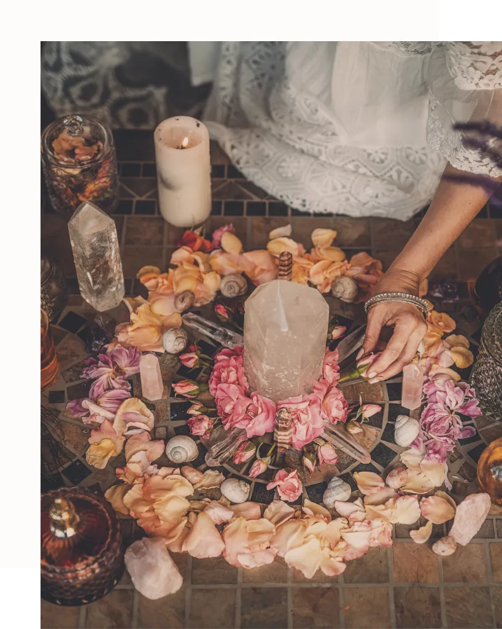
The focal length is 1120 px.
Q1. How long does the white pillar candle measure from end to end?
[A] 0.13 meters [B] 0.28 meters
A1. A

Q2. Can I get the width of the glass jar lid at (76, 141)?
[A] 0.17 meters [B] 0.08 meters
A2. B

Q3. So how far away from us is the glass apothecary jar at (79, 164) in this picture?
[A] 1.34 meters [B] 2.77 meters [C] 5.73 meters
A3. A

Q4. Quick check: width of the glass apothecary jar at (79, 164)?
[A] 0.09 meters [B] 0.16 meters
A4. A

